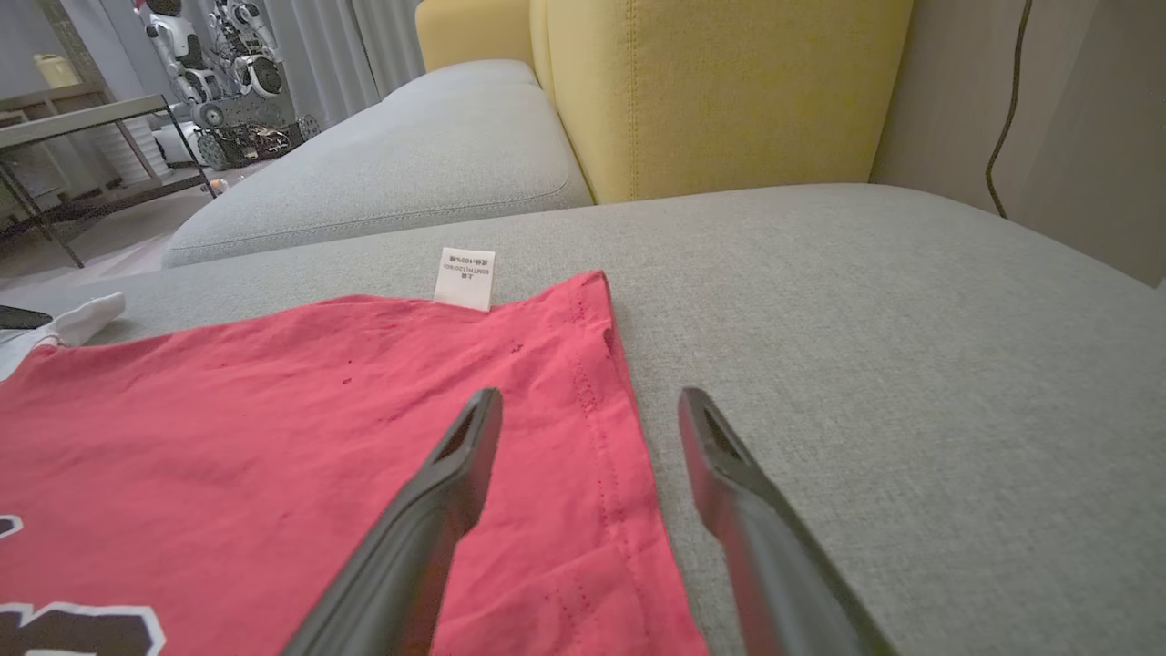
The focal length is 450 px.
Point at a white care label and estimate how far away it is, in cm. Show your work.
Position in the image: (467, 265)
Edge pixels: (461, 305), (467, 250)
Size in the image = √((467 - 461)² + (305 - 250)²) = 55 px
Actual size ≈ 2.8 cm
Depth = focal length · actual size / size in the image = 450 · 2.8 / 55 = 22.9 cm
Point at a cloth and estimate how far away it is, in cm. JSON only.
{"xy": [91, 315], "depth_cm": 24.3}
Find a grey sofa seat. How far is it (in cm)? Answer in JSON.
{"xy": [451, 153], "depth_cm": 62.7}
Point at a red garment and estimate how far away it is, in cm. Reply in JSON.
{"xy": [216, 445], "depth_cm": 16.4}
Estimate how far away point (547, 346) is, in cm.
19.2
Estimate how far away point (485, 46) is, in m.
2.320
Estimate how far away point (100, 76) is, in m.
2.242
